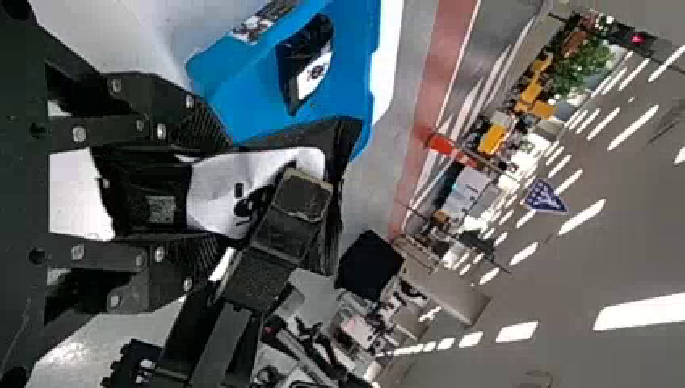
**Question:** Give the depth of the blue sign @ (545,198) relative to the camera. Roughly is fine.
**Answer:** The depth of the blue sign @ (545,198) is 443 centimetres.

**Question:** Which object, the point at (296,291) or the point at (391,128), has more distance to the camera?
**Answer:** Measured from the camera, the farther of the point at (296,291) and the point at (391,128) is the point at (391,128).

**Question:** What depth does the camera see the point at (433,212) at? Roughly is fine.
**Answer:** The depth of the point at (433,212) is 828 centimetres.

**Question:** I'd like the distance from the camera to the point at (487,26). Roughly is fine.
**Answer:** Along the camera's viewing axis, the point at (487,26) is 394 centimetres out.

**Question:** Compute the depth of the point at (661,181) in camera coordinates. Roughly is fine.
**Answer:** Looking through the camera, the point at (661,181) is about 403 centimetres away.

